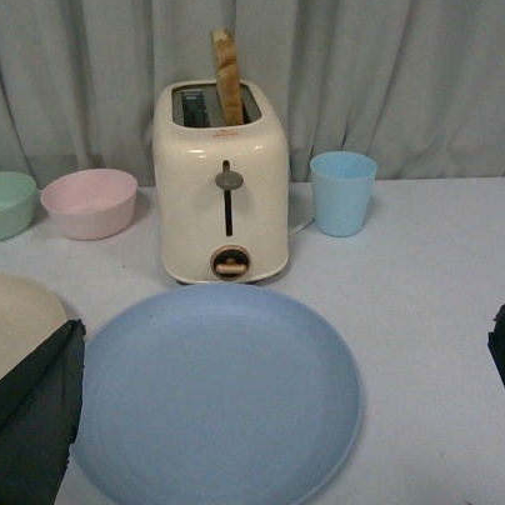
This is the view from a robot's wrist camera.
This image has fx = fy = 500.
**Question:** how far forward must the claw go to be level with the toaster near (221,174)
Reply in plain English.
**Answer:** The approach depth from the fingertips to the toaster near (221,174) is about 12 inches.

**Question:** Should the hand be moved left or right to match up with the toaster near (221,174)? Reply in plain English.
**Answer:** The toaster near (221,174) lies to the gripper's left.

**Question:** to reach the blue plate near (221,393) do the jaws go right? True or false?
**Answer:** false

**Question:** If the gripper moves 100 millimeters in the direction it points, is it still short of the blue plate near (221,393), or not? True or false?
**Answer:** true

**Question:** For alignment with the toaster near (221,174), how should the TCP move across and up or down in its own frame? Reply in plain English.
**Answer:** The sideways and vertical offset from the gripper's axis to the toaster near (221,174) is 1 inch to the left and 5 inches down.

